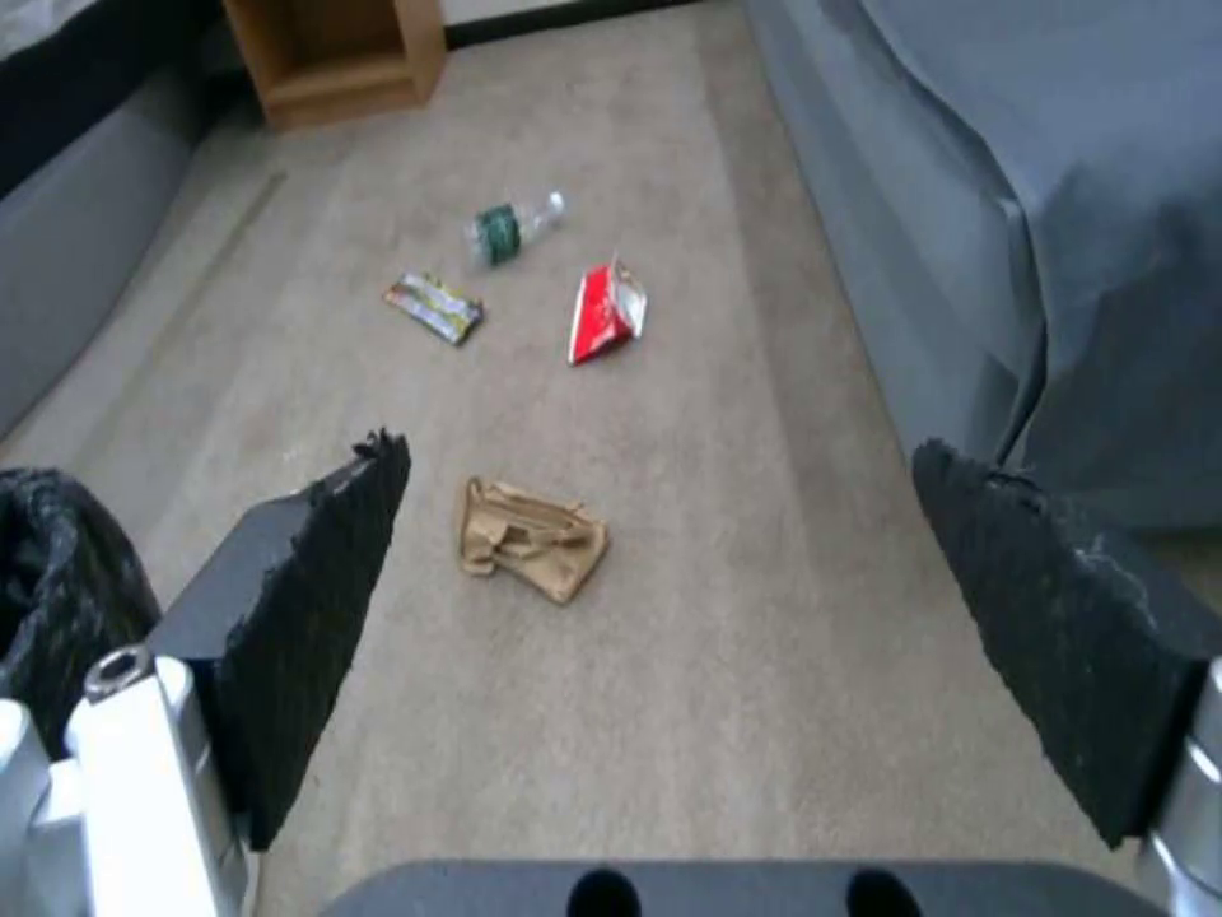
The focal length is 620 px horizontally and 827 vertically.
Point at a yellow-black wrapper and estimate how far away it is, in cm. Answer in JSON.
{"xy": [433, 305], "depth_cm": 96.4}
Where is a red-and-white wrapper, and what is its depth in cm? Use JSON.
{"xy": [606, 311], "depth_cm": 86.1}
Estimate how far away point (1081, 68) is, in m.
0.45
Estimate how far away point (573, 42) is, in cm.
163.1
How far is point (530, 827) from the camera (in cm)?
50.1
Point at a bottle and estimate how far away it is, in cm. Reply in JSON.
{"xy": [509, 228], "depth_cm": 100.0}
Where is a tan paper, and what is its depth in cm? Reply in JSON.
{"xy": [530, 541], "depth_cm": 63.7}
